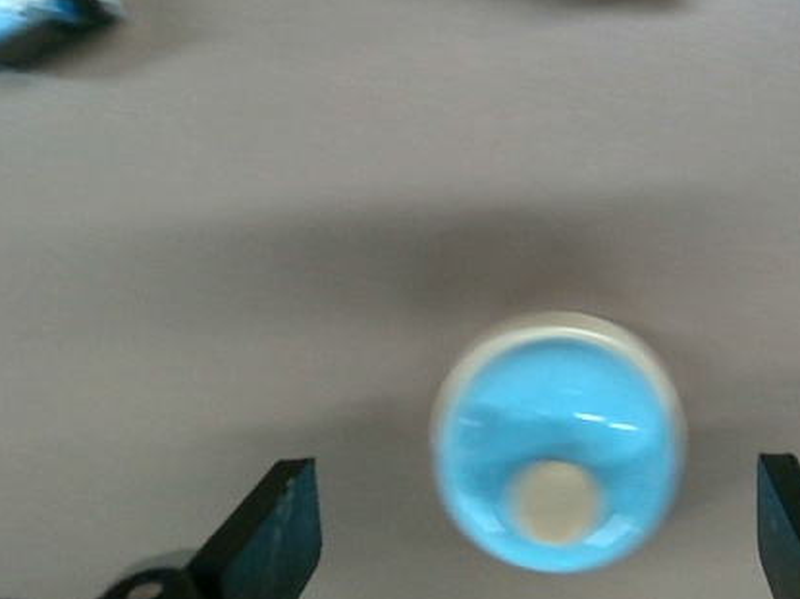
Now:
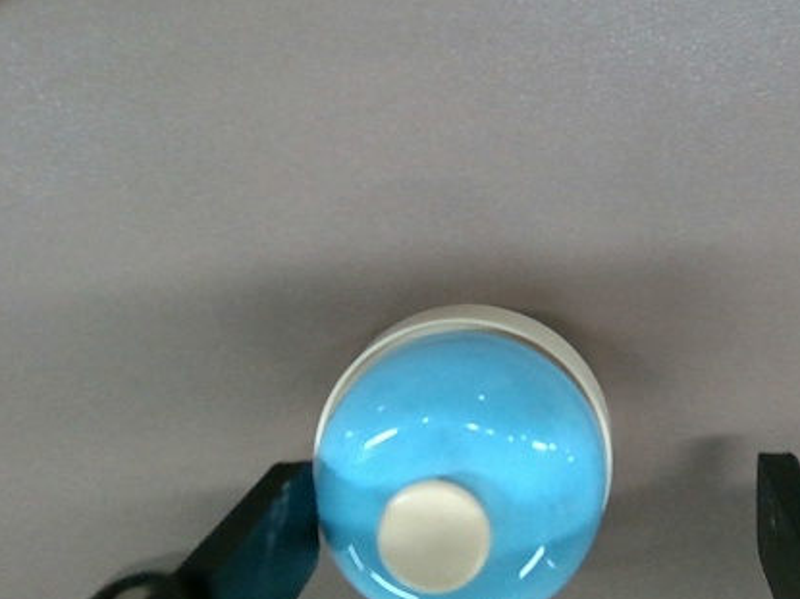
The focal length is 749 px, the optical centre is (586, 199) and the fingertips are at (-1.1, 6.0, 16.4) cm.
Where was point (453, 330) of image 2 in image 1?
[548, 333]
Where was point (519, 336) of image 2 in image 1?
[600, 339]
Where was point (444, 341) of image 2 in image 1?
[544, 346]
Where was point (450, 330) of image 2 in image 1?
[545, 333]
